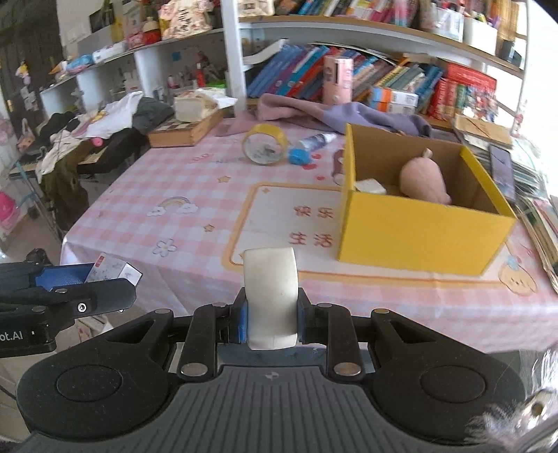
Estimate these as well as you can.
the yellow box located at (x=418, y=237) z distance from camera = 28.3 centimetres
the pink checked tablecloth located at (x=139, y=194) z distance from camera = 50.2 centimetres
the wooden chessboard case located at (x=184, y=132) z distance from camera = 62.4 centimetres
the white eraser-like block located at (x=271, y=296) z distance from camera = 12.0 centimetres
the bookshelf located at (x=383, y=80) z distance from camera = 65.2 centimetres
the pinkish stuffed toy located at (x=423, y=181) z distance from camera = 37.2 centimetres
